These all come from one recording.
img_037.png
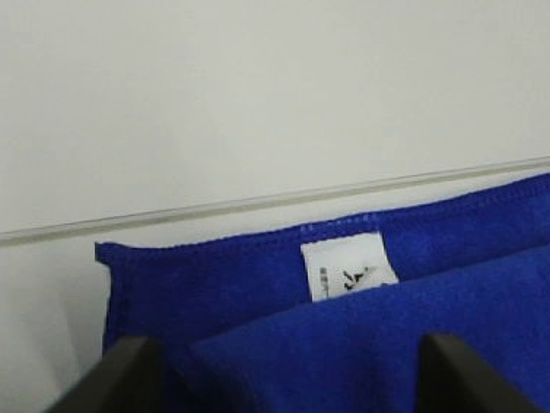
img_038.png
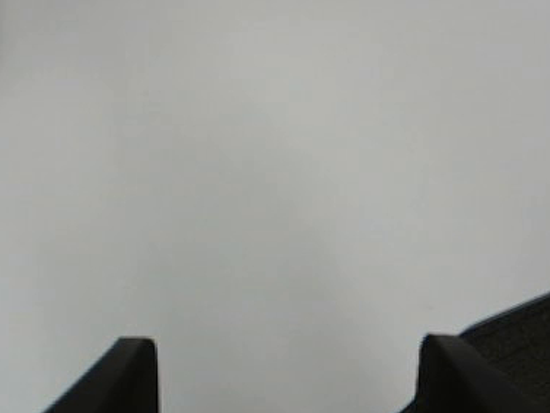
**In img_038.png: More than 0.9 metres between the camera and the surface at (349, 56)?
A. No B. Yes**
A. No

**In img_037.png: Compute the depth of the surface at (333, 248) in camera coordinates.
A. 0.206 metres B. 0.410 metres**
A. 0.206 metres

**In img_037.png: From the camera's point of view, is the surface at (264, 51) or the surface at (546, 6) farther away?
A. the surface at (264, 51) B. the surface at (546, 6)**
B. the surface at (546, 6)

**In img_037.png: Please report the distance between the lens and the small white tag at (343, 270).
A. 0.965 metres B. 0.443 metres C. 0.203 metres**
C. 0.203 metres

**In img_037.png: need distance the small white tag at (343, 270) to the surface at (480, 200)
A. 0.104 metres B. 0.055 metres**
B. 0.055 metres

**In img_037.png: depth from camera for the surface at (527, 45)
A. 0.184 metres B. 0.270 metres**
B. 0.270 metres

